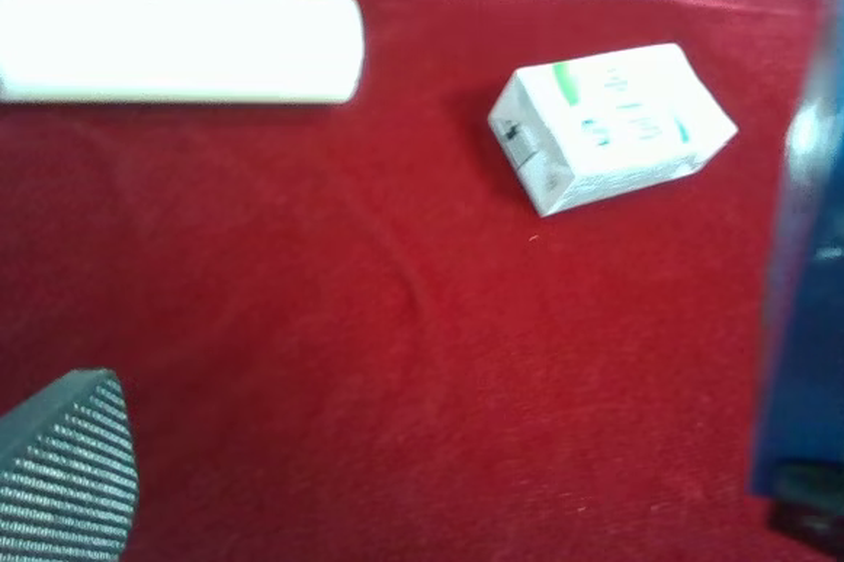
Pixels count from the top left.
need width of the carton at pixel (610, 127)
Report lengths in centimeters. ~7 centimetres.
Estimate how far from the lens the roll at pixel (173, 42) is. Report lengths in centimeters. ~38 centimetres.
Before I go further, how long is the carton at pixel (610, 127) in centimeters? ~11 centimetres.
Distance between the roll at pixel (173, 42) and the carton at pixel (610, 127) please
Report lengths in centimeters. ~21 centimetres.
